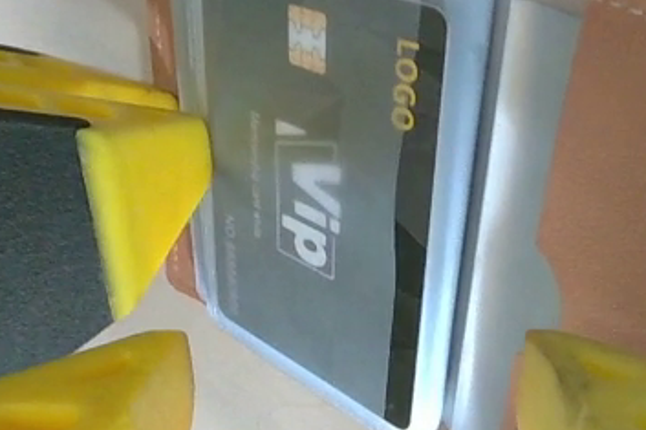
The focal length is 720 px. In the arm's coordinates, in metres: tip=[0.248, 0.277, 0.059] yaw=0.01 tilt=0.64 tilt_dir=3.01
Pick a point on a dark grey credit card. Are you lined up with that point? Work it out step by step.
Dark grey credit card: pixel (313, 174)
Going straight down, the gripper lands at: (481, 247)
Offset right in the image ≈ -0.032 m
Offset up in the image ≈ 0.005 m
Image right, in the arm's axes = (cos(yaw), sin(yaw)) = (cos(0.01), sin(0.01)) = (1.000, 0.010)
Image up, in the arm's axes = (-sin(yaw), cos(yaw)) = (-0.010, 1.000)
Move = offset right × image right + offset up × image up = -0.032 × (1.000, 0.010) + 0.005 × (-0.010, 1.000) = (-0.032, 0.005) m
Target = tip + move = (0.248, 0.277) + (-0.032, 0.005) = (0.216, 0.282) m
Distance to move = √((-0.032)² + 0.005²) = 0.032 m
Lined up (within 0.02 m)? 0.032 ≥ 0.02, so no
